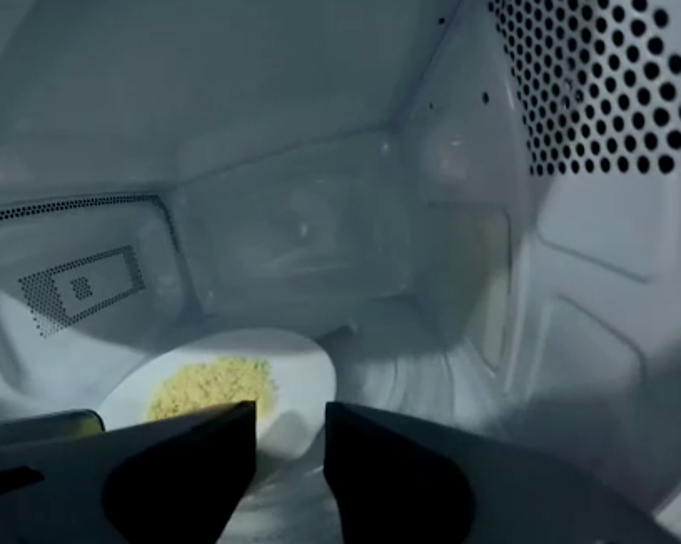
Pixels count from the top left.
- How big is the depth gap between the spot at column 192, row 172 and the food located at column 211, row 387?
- 9.5 cm.
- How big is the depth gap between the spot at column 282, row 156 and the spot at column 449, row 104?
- 15.2 cm.
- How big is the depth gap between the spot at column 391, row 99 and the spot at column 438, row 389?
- 2.6 cm.
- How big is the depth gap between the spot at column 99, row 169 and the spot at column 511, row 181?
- 5.5 cm.
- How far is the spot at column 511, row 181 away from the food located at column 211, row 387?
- 18.2 cm.
